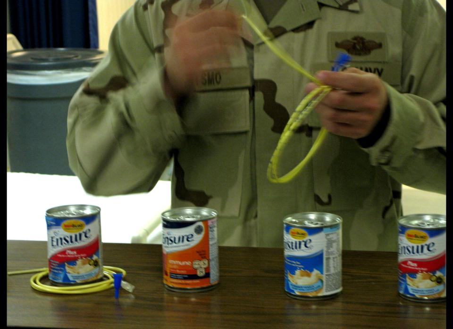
Prompt: Give me the direct distance from the orange label can located at (x=190, y=249) to the tube coil on table located at (x=78, y=287). I need it in meters.
Response: Around 0.15 m.

Prompt: Checking: how far is the ensure can located at (x=422, y=257) from the spot at pixel (x=213, y=144), in meters?
Response: Around 0.36 m.

Prompt: What's the z-distance of the orange label can located at (x=190, y=249) from the camera, in meters?
Response: Around 1.13 m.

